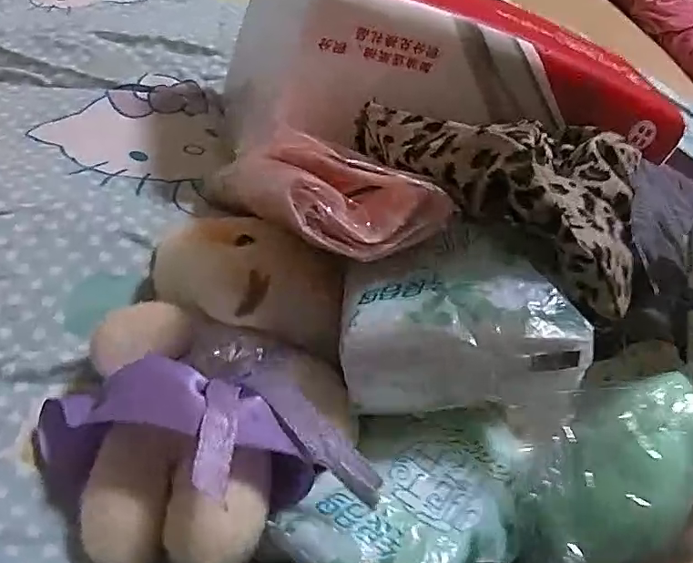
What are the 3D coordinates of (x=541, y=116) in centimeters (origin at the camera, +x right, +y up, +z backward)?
(7.0, 6.5, -19.6)

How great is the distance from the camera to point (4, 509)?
9.8cm

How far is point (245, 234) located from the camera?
0.140 m

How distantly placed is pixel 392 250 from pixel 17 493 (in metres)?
0.098

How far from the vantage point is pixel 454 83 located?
179 millimetres

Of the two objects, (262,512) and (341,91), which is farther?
(341,91)

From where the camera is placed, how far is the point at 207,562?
0.094 m

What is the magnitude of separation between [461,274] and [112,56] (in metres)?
0.192

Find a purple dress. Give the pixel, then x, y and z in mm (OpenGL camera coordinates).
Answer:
(201, 428), at (-26, -26, -96)

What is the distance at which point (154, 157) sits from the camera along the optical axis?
19.1 centimetres

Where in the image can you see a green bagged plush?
(620, 483)

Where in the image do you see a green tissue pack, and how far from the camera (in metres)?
(402, 528), 0.100 metres

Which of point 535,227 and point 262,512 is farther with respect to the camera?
point 535,227

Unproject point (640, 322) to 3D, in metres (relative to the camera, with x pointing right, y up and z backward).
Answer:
(0.097, -0.009, -0.168)

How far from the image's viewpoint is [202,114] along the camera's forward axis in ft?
0.725

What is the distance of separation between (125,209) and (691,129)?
66.8 cm

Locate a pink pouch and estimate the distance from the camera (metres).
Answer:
(338, 200), 0.114 metres

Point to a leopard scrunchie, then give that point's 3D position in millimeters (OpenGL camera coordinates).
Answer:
(529, 182), at (41, 25, -125)

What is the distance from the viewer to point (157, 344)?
12.1 cm

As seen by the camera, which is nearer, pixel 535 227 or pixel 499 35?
pixel 535 227

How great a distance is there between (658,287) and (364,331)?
0.105 m

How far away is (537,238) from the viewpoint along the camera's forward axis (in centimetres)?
12.5
